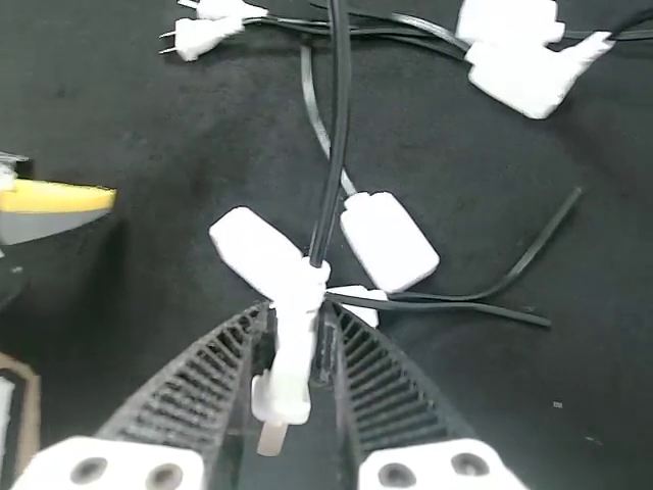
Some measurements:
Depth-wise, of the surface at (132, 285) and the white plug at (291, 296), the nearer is the white plug at (291, 296).
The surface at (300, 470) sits 23 cm from the camera.
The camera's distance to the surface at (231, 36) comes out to 29 cm.
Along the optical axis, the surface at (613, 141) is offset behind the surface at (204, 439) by 18 cm.
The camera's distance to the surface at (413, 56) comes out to 28 cm.
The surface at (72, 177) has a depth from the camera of 28 cm.
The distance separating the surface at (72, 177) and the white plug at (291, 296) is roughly 21 cm.
